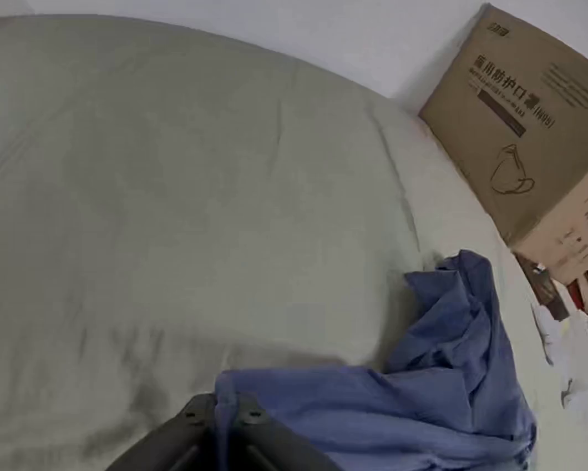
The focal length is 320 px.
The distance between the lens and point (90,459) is 12.2 cm.
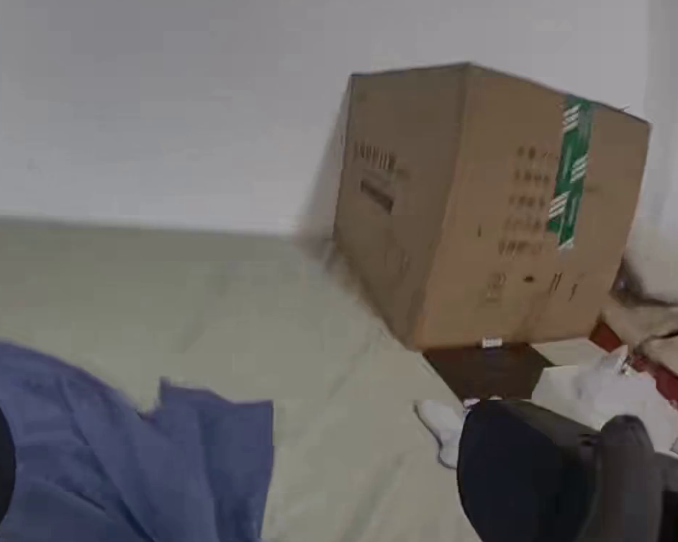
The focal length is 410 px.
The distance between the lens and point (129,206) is 107.0 cm.
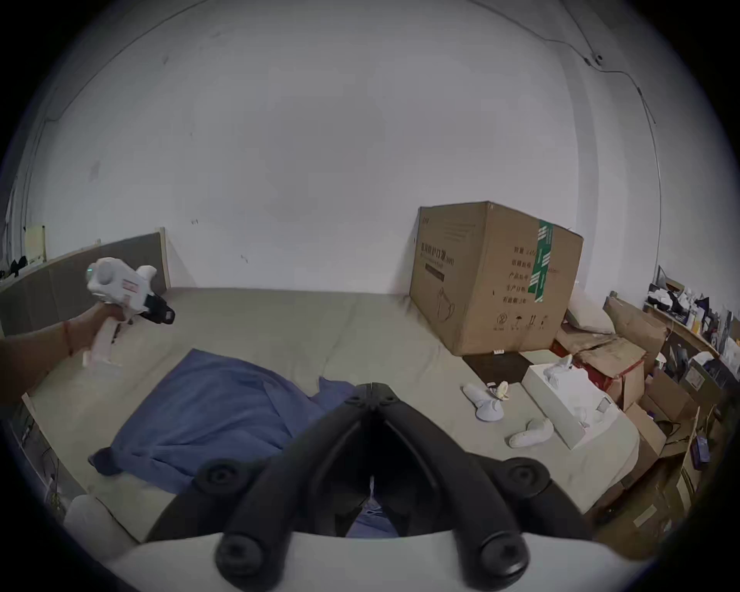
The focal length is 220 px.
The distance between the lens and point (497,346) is 68.1 cm.
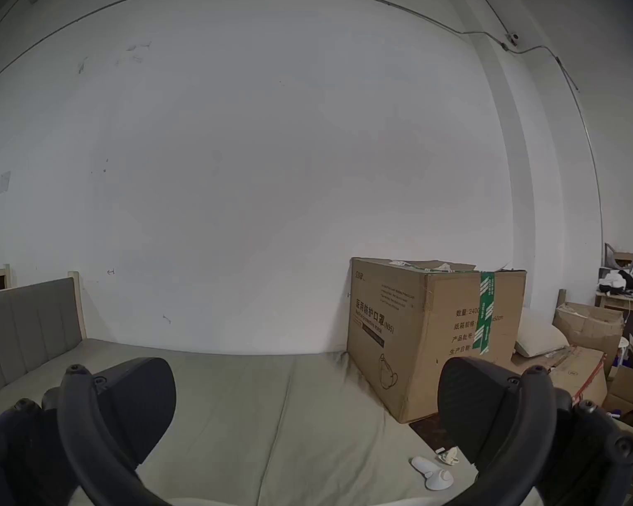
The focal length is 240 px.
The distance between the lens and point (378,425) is 59.6 cm.
